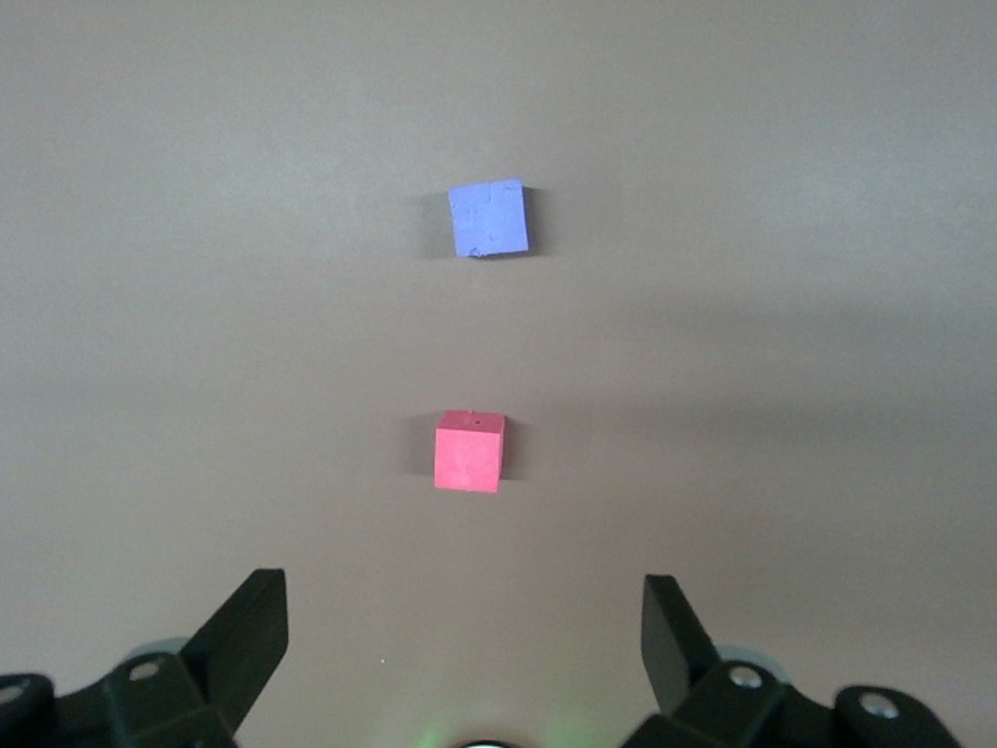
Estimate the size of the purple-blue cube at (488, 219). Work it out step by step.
True span ≈ 6.3 cm
Opposite edges: (452, 223), (526, 215)
Span in the image = √((526 - 452)² + (223 - 215)²) = 74 px
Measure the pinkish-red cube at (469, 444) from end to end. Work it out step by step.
True span ≈ 7.9 cm
Opposite edges: (465, 491), (472, 411)
Span in the image = √((472 - 465)² + (491 - 411)²) = 80 px
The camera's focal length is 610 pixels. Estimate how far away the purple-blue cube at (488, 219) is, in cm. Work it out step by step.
Distance from the camera = focal length · true span / span in the image = 610 · 6.3 / 74 = 51.9 cm
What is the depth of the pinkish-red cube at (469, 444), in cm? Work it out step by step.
Distance from the camera = focal length · true span / span in the image = 610 · 7.9 / 80 = 60.2 cm
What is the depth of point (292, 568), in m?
0.661
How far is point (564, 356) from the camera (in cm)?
59.0
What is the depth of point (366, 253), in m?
0.578
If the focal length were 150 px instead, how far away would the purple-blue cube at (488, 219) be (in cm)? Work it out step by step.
Distance from the camera = focal length · true span / span in the image = 150 · 6.3 / 74 = 12.8 cm
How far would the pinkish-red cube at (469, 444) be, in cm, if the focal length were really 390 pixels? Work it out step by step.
Distance from the camera = focal length · true span / span in the image = 390 · 7.9 / 80 = 38.5 cm
